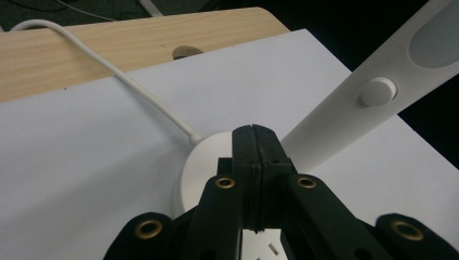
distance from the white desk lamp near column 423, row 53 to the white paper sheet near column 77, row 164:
191 mm
